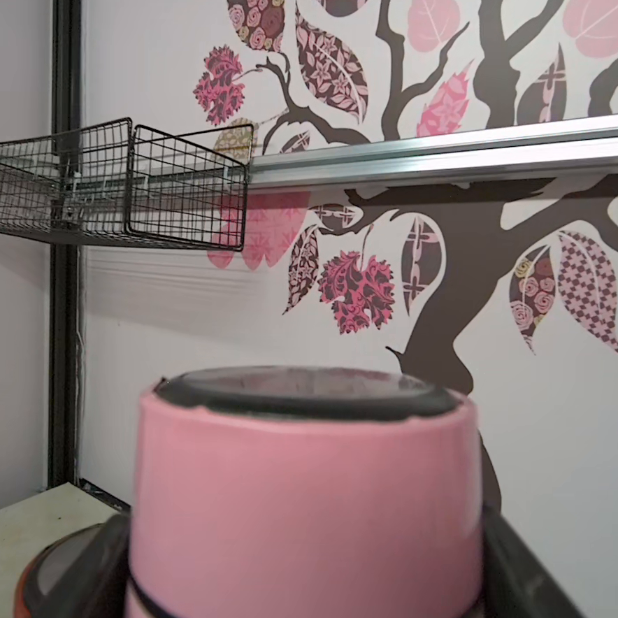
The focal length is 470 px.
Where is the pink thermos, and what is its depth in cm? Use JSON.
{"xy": [303, 521], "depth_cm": 6.4}
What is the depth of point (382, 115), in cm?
46.9
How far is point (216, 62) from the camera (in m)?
0.579
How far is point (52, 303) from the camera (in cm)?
73.3
